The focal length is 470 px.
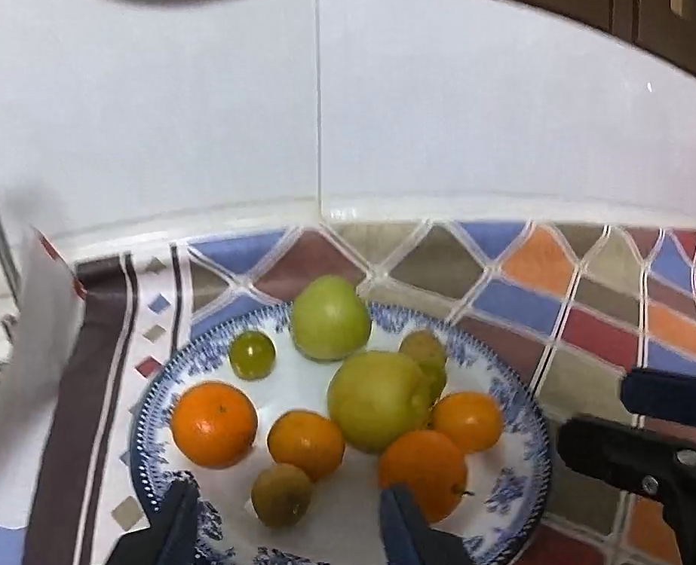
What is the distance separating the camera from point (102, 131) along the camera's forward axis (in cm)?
29.5

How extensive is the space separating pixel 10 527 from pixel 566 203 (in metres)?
0.534

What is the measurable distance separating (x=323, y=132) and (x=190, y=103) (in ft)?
0.339

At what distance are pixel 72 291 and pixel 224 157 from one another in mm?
152

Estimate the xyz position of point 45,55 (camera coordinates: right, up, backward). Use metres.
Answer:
(-0.202, 0.177, -0.252)

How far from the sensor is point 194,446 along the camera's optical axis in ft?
0.613

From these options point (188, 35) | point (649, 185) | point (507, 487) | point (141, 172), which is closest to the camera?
point (507, 487)

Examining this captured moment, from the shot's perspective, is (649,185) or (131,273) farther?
(649,185)

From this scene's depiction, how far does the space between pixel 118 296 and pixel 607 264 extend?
46.1 centimetres

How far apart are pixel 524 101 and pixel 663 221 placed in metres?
0.273

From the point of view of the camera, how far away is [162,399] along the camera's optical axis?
23.0cm

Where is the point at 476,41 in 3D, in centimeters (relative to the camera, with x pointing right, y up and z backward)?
(11.2, 20.8, -34.6)

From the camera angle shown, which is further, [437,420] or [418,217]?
[418,217]

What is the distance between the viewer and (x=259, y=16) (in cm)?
29.3

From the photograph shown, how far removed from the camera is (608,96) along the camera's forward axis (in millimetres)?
404

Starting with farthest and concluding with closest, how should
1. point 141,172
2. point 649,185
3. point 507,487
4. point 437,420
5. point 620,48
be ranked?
1. point 649,185
2. point 620,48
3. point 141,172
4. point 437,420
5. point 507,487

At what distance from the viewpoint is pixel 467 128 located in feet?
1.257

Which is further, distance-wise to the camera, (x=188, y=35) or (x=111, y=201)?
(x=111, y=201)

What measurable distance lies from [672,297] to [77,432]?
54.9cm

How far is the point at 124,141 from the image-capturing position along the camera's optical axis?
0.304 meters

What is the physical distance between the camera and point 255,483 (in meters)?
0.179

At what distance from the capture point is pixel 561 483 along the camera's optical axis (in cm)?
20.8

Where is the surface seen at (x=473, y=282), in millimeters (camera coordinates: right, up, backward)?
(107, 3, -388)
